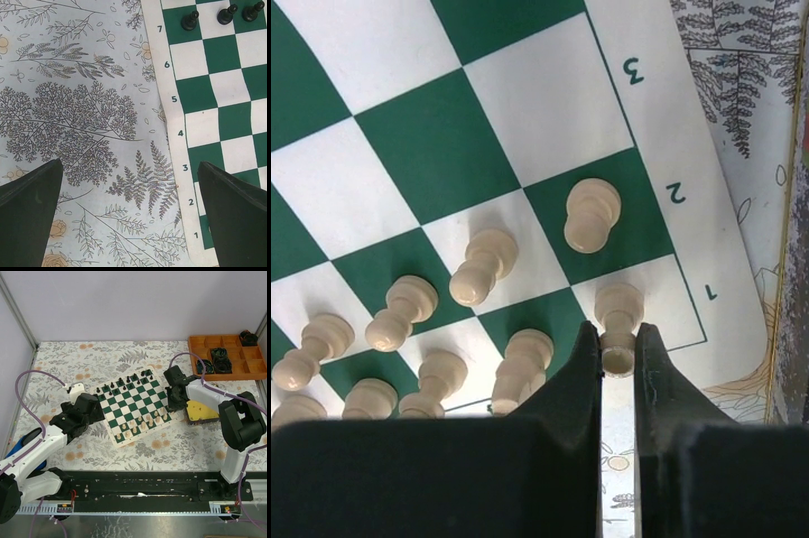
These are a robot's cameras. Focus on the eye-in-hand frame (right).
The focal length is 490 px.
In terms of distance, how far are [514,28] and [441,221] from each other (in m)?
0.063

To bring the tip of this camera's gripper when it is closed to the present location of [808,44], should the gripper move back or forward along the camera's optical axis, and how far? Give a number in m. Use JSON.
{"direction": "back", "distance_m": 0.035}

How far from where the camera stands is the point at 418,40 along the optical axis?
0.137 meters

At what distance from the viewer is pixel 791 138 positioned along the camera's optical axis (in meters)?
0.129

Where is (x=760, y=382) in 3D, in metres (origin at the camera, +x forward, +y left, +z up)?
(0.172, -0.083, -0.043)

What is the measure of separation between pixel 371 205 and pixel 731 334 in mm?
127

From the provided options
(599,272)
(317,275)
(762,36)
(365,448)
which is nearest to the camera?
(365,448)

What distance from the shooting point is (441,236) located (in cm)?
16.6

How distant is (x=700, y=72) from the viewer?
0.413ft

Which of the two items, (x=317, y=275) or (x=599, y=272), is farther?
(x=317, y=275)

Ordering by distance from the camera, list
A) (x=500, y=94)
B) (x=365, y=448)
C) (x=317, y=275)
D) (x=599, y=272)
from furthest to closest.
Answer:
(x=317, y=275) > (x=599, y=272) > (x=500, y=94) > (x=365, y=448)

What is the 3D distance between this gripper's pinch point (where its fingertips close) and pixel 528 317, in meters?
0.041

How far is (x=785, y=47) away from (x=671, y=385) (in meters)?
0.094

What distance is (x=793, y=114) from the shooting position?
0.126m

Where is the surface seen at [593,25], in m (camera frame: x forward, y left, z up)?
(0.126, -0.014, 0.063)

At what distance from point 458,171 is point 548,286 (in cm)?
4.7

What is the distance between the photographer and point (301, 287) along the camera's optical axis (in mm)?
188

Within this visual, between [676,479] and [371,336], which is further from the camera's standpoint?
[371,336]

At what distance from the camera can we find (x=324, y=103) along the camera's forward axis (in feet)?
0.498

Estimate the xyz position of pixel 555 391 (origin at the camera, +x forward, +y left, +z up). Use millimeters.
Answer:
(91, -3, -23)

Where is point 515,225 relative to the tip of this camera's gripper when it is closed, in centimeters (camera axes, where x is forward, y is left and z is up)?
(1.2, 3.3, 3.4)

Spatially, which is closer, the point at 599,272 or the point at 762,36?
the point at 762,36

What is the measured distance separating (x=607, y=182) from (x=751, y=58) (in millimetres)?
52

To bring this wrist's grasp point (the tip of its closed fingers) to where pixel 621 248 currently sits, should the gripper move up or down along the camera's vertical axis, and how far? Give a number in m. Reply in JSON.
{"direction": "up", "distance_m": 0.027}

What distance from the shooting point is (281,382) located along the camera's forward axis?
0.570 feet

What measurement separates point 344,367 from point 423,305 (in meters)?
0.056

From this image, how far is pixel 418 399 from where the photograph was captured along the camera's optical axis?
17.2 cm
